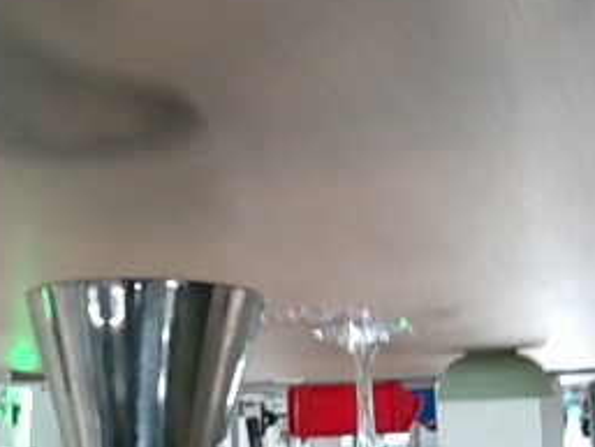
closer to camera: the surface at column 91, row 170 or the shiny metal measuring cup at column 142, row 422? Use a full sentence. Between the surface at column 91, row 170 and the shiny metal measuring cup at column 142, row 422, the one closer to the camera is the shiny metal measuring cup at column 142, row 422.
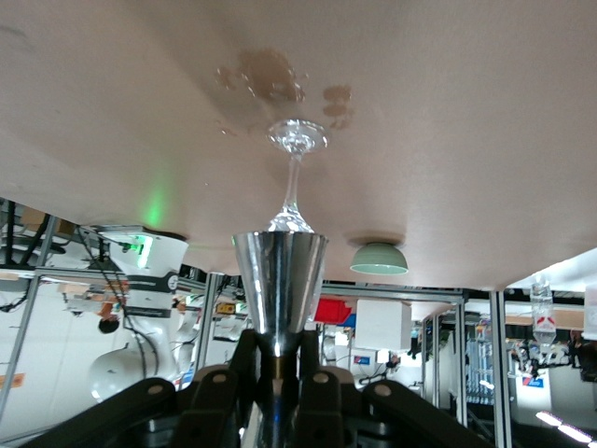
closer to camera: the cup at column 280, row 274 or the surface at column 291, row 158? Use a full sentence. Between the cup at column 280, row 274 and the surface at column 291, row 158, the one closer to the camera is the cup at column 280, row 274.
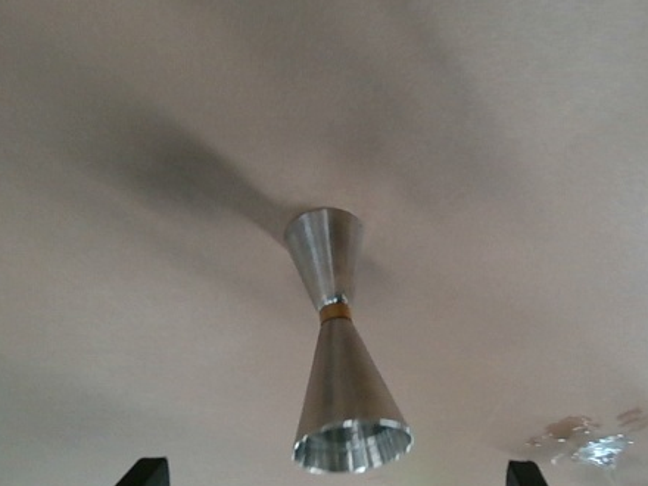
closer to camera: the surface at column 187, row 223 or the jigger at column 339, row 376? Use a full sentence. Between the surface at column 187, row 223 and the jigger at column 339, row 376, the one closer to the camera is the jigger at column 339, row 376.
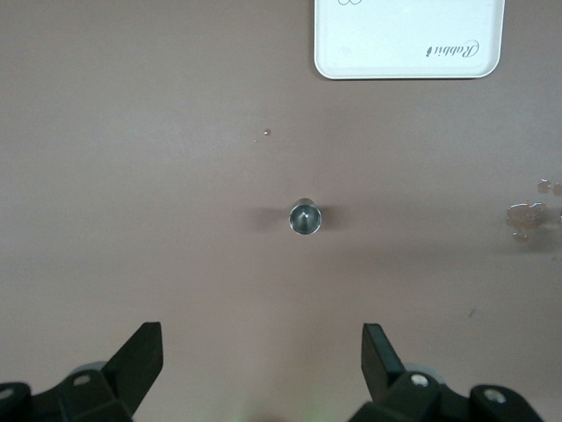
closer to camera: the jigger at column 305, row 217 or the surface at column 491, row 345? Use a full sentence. Between the jigger at column 305, row 217 and the surface at column 491, row 345, the one closer to the camera is the jigger at column 305, row 217.
